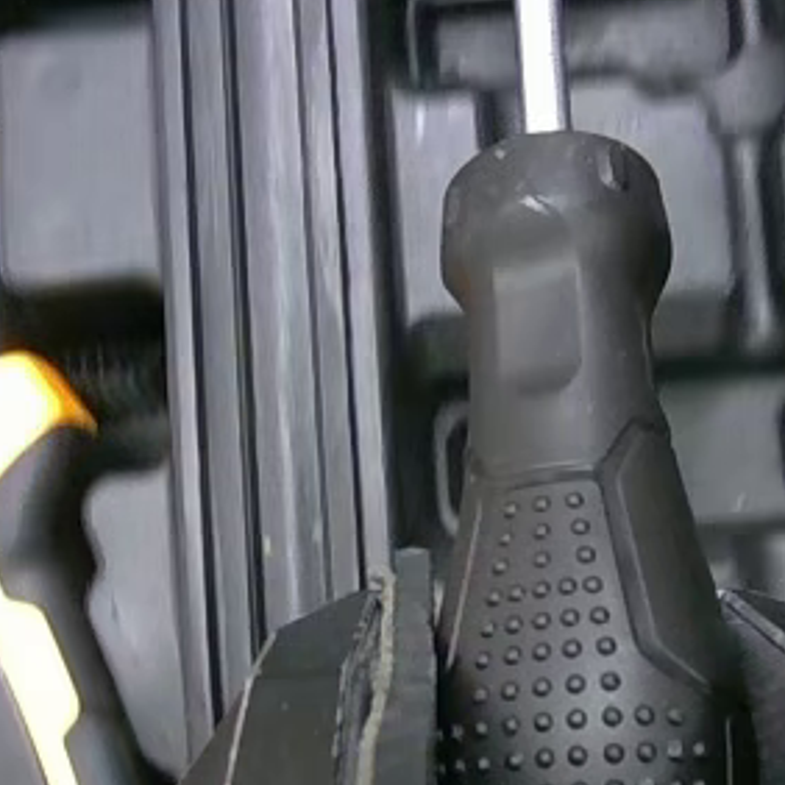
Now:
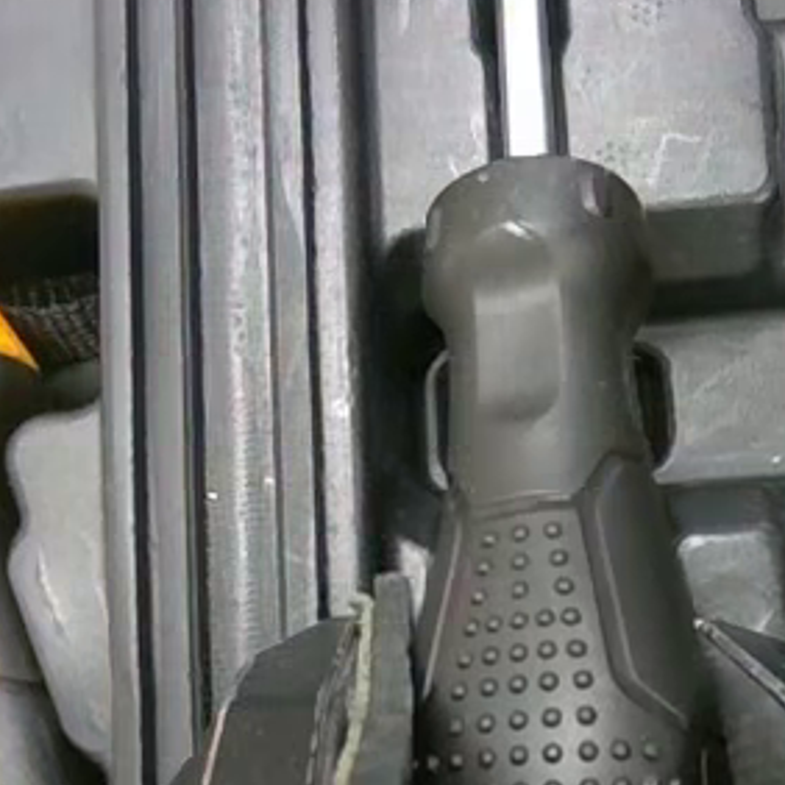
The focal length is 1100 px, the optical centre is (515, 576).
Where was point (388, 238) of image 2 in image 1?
[411, 319]
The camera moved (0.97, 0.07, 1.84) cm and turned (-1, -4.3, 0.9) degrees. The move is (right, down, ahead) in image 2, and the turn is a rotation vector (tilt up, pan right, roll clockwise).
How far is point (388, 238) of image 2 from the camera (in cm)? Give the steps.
In image 1: (411, 319)
Lens distortion: small
Without the rotation = (411, 319) rotated by (1, 4.3, -0.9) degrees = (489, 301)
Parallax in x = 489 − 388 = 101 px
Pixels from centre = 489 − 515 = -26 px
Depth = (focal length × move right − pixels from centre × move ahead) ÷ parallax = (1100 × 0.97 − (-26) × 1.84) ÷ 101 = (1067 − (-47.84)) ÷ 101 = 1114.84 ÷ 101 = 11.0 cm
